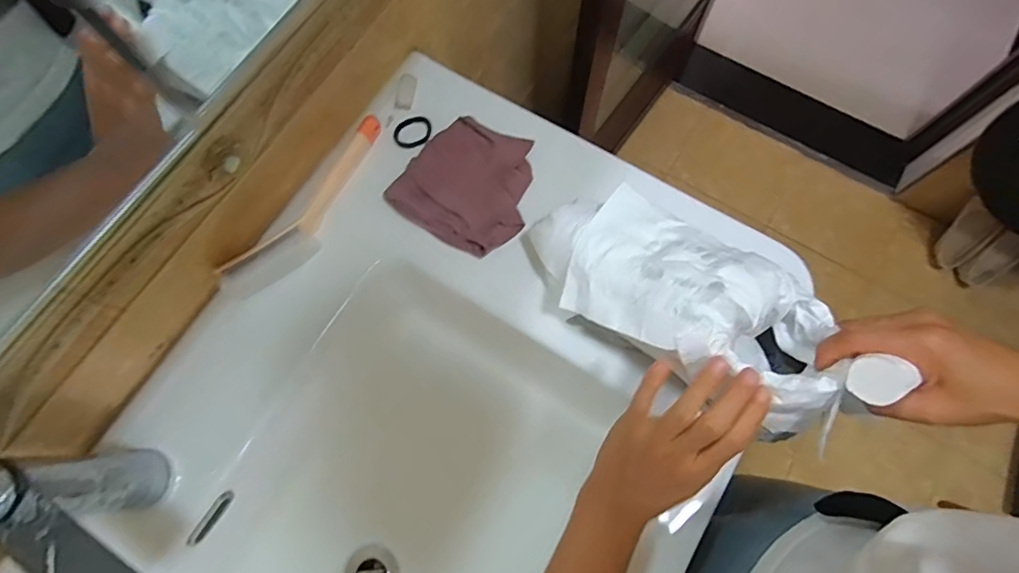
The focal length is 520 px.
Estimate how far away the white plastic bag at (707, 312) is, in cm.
43.2
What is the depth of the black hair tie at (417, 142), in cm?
57.1
